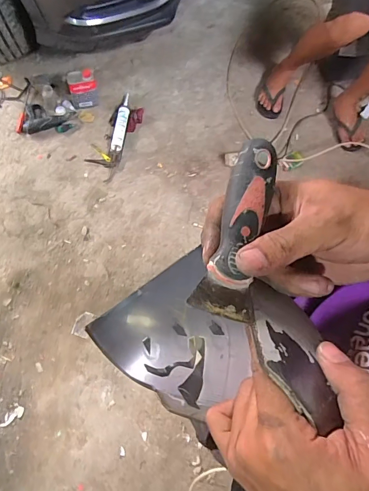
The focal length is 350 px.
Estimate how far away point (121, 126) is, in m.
1.618
